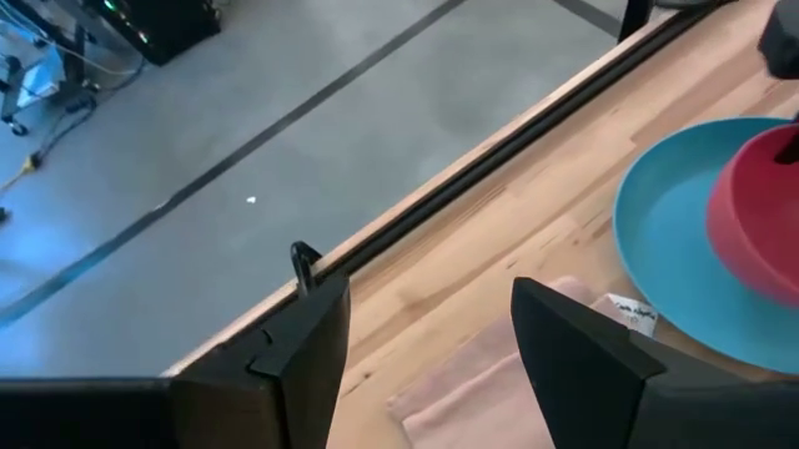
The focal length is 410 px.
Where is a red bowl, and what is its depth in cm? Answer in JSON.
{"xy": [753, 207], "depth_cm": 35.7}
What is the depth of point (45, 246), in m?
2.19
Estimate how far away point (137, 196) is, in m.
2.10
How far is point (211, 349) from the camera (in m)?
0.49
